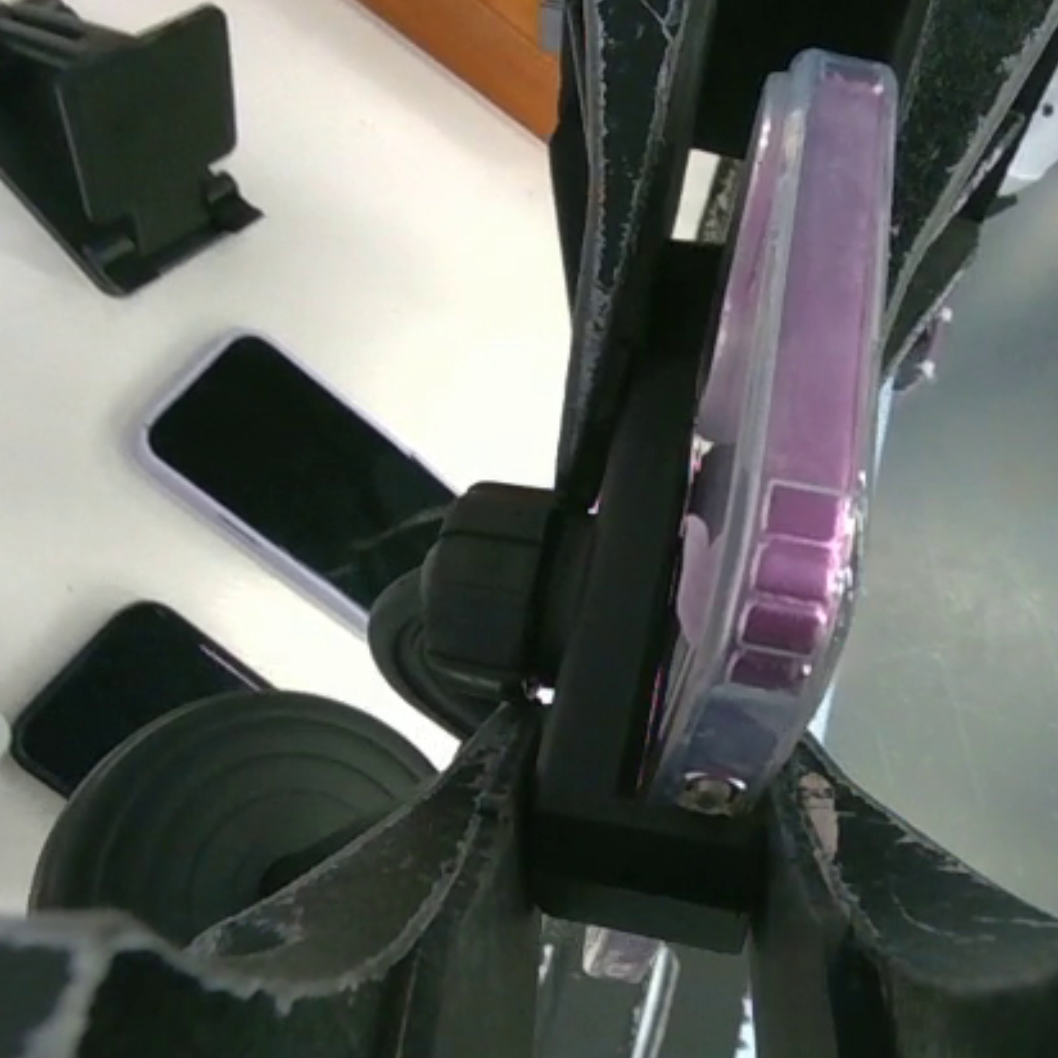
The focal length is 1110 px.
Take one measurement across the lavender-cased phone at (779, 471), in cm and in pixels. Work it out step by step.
True size ≈ 7.0 cm
Endpoints: (739, 805), (831, 54)
Size in the image = √((831 - 739)² + (805 - 54)²) = 757 px
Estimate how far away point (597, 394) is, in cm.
13.5
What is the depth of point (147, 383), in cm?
44.6
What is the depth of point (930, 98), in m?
0.131
